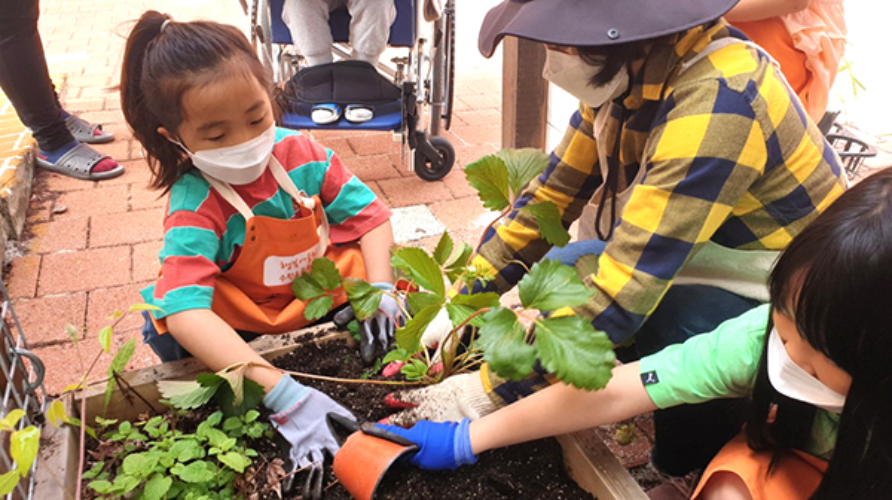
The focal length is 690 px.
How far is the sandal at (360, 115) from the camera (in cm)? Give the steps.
Edges: (343, 113), (374, 113)
True size ~ 11.3 cm
Size in the image = 374 - 343 = 31 px
Distance from the camera = focal length * true size / size in the image = 690 * 11.3 / 31 = 251.5 cm
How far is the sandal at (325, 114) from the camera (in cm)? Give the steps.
Edges: (310, 115), (341, 113)
True size ~ 11.4 cm
Size in the image = sqrt((341 - 310)**2 + (115 - 113)**2) = 31 px
Distance from the camera = focal length * true size / size in the image = 690 * 11.4 / 31 = 253.7 cm
